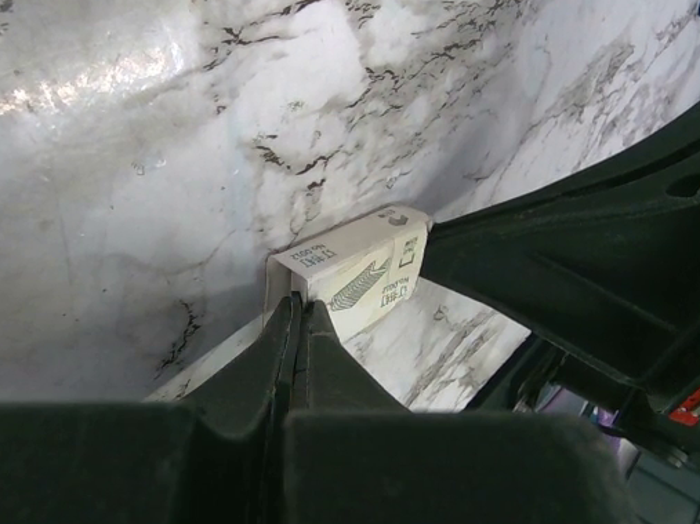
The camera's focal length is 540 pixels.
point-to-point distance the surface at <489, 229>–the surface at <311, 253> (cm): 5.8
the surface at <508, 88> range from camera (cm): 21.3
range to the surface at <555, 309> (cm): 18.0
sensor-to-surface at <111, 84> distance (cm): 9.1
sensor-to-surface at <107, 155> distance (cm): 9.6
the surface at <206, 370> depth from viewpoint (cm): 14.5
